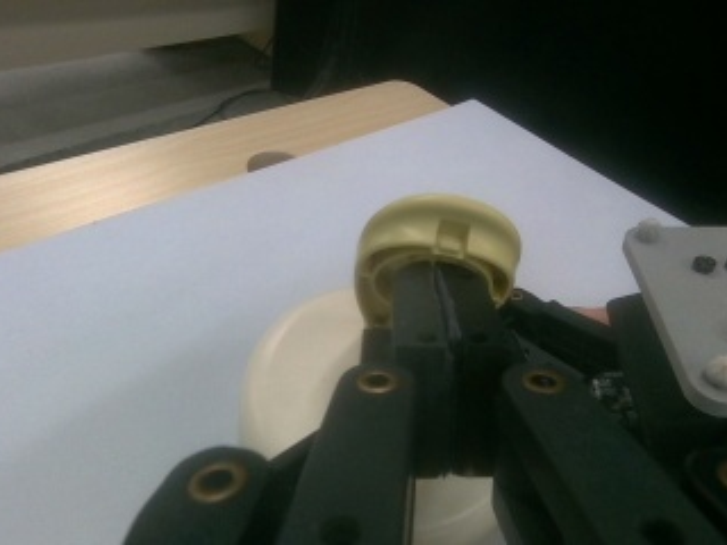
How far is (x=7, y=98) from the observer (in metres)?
1.521

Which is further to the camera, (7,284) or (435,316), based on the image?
(7,284)

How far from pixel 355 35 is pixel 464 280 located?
45.18 inches

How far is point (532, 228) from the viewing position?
0.386 metres

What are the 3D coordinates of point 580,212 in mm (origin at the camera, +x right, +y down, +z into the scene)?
(187, -52, 417)

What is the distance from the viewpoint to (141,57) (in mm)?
1846

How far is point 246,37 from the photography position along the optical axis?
204.5 centimetres

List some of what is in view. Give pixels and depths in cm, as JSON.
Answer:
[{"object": "pale yellow cap", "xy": [441, 248], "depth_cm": 11.3}]

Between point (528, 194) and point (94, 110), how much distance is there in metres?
1.573

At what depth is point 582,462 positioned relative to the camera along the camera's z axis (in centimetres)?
5.5

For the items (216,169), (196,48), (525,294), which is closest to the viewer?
(525,294)

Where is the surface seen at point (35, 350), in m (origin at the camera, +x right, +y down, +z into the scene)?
(-0.158, 0.038, 0.242)

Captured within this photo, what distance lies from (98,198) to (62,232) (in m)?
0.065

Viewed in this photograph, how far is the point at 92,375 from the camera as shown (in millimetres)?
239

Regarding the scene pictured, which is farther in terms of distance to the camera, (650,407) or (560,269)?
(560,269)

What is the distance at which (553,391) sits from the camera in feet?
0.225

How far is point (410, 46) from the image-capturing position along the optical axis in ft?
3.160

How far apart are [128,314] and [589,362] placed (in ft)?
0.740
